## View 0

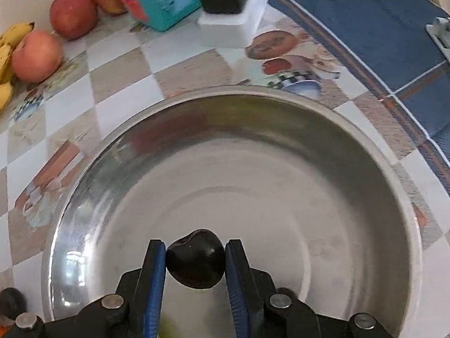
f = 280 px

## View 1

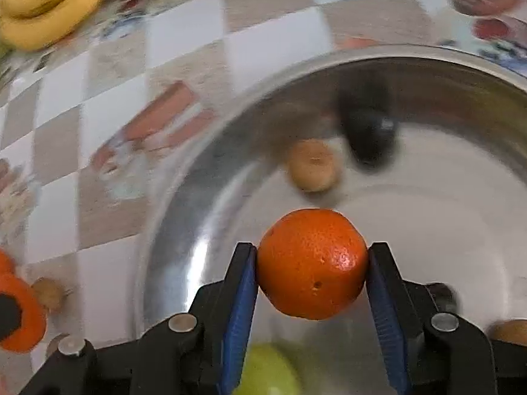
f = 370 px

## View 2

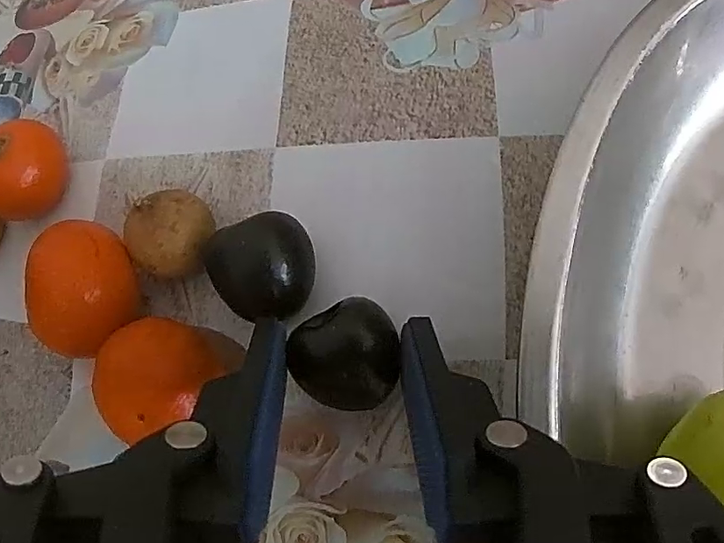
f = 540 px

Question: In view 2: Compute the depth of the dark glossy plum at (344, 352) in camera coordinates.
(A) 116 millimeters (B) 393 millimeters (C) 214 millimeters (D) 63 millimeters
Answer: A

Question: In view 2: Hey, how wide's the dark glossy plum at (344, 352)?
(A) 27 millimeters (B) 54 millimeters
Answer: A

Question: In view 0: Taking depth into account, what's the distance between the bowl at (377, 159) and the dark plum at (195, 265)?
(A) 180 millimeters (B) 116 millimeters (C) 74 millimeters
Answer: B

